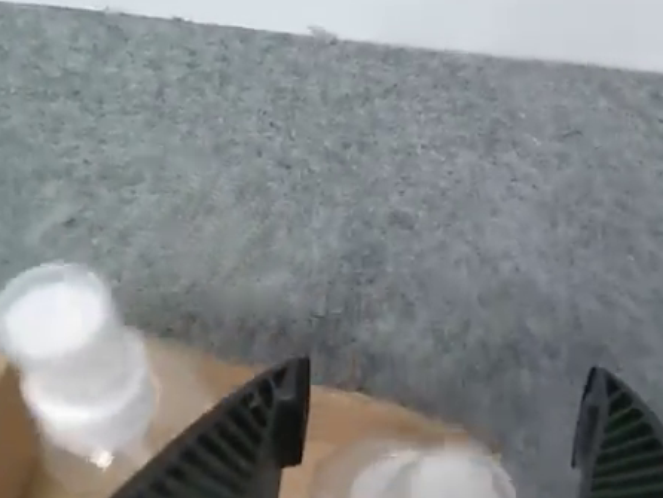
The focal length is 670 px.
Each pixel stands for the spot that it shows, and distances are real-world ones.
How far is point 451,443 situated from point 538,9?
211 millimetres

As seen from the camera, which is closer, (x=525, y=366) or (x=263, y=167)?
(x=525, y=366)

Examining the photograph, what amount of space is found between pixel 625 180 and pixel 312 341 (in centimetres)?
17.4

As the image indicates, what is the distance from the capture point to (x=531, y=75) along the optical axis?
346 mm

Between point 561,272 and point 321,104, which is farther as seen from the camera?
point 321,104

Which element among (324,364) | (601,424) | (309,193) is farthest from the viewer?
(309,193)

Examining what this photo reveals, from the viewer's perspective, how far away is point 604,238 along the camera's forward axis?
306mm

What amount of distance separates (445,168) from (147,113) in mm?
146

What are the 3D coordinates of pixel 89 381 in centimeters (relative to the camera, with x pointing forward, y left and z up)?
(12.8, 4.5, -2.5)

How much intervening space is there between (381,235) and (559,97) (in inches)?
5.09

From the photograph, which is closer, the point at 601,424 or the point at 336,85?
the point at 601,424

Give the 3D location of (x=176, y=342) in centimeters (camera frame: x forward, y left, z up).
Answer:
(27.8, 6.3, -3.8)

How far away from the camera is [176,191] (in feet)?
1.028

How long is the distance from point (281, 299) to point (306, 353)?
0.027m

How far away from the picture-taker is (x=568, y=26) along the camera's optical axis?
0.317 metres

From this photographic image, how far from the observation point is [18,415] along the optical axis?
0.728 ft

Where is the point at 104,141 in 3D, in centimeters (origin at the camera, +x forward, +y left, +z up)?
(32.6, 10.6, 5.0)

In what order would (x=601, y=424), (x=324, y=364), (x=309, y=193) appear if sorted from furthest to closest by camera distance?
(x=309, y=193) → (x=324, y=364) → (x=601, y=424)

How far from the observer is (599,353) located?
0.911ft

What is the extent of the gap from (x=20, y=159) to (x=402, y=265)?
18.1 cm

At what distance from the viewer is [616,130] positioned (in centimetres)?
33.8

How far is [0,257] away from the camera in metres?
0.295

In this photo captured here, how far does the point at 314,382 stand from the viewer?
27.1 centimetres
